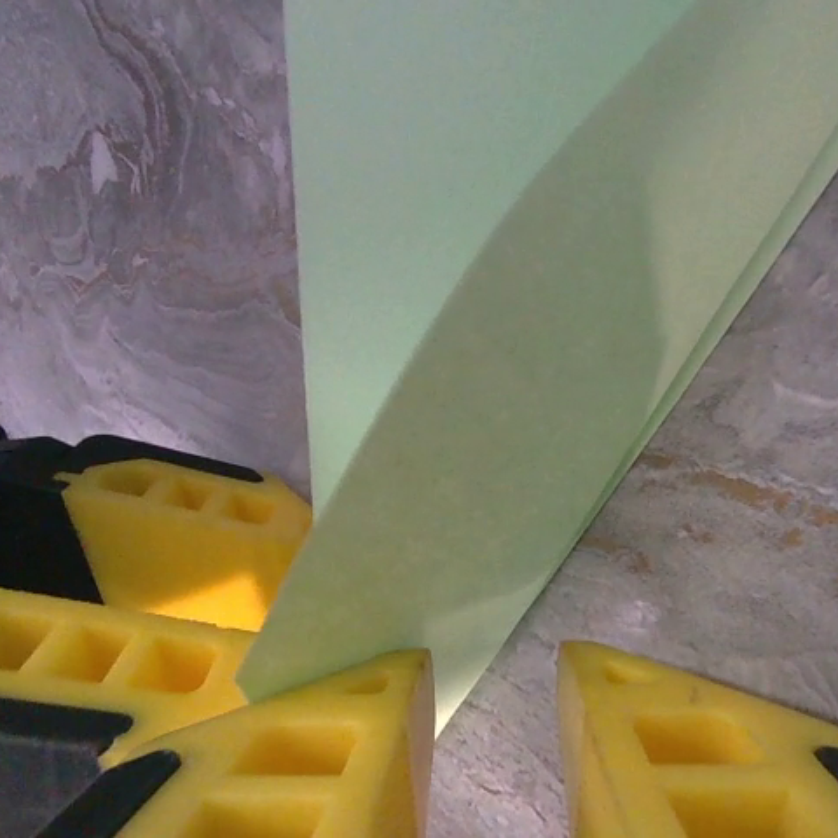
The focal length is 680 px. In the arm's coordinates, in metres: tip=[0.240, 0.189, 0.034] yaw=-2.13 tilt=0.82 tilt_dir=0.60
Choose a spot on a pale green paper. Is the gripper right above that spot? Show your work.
Pale green paper: at (597, 297)
Going straight down, the gripper lands at: (586, 628)
Error right in the image ≈ 0.013 m
Error up in the image ≈ 0.051 m
Image right, in the arm's axes = (cos(yaw), sin(yaw)) = (cos(-2.13), sin(-2.13)) = (-0.531, -0.848)
Image up, in the arm's axes = (-sin(yaw), cos(yaw)) = (0.848, -0.531)
Move = error right × image right + error up × image up = 0.013 × (-0.531, -0.848) + 0.051 × (0.848, -0.531) = (0.036, -0.038) m
Target = tip + move = (0.240, 0.189) + (0.036, -0.038) = (0.276, 0.151) m
Distance to move = √(0.036² + (-0.038)²) = 0.052 m
Lined up (within 0.02 m)? 0.052 ≥ 0.02, so no
